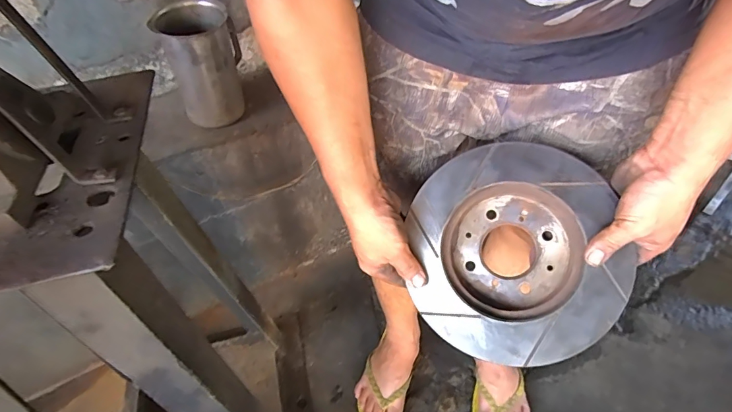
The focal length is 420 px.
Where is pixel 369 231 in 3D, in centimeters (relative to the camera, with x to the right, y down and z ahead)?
(0.4, 2.8, 47.1)

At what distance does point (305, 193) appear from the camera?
1.03 metres

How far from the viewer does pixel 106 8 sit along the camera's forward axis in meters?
0.75

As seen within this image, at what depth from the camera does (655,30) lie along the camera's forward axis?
1.409 ft

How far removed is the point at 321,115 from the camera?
1.389 ft

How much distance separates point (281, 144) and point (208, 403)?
20.19 inches

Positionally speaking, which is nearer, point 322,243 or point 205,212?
point 205,212

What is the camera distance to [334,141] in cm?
43.4

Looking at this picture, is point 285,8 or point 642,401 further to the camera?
point 642,401

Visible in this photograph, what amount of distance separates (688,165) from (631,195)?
0.05 m

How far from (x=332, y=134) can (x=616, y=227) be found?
0.31 m

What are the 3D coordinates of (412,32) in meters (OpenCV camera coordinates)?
(0.053, -0.198, 0.479)

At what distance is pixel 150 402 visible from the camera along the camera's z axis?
3.194 ft

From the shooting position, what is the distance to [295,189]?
100.6 cm

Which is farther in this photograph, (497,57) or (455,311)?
(455,311)

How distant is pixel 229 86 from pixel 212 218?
314mm

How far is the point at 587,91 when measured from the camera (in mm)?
482

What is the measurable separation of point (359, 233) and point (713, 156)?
0.35m

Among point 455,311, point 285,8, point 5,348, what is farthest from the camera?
point 5,348

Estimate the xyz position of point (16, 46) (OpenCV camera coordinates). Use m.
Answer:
(-0.598, -0.272, 0.718)

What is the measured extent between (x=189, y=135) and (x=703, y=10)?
805 millimetres

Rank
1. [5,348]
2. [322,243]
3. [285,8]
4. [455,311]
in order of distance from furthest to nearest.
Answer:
[322,243], [5,348], [455,311], [285,8]

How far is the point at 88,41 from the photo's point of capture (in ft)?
2.53
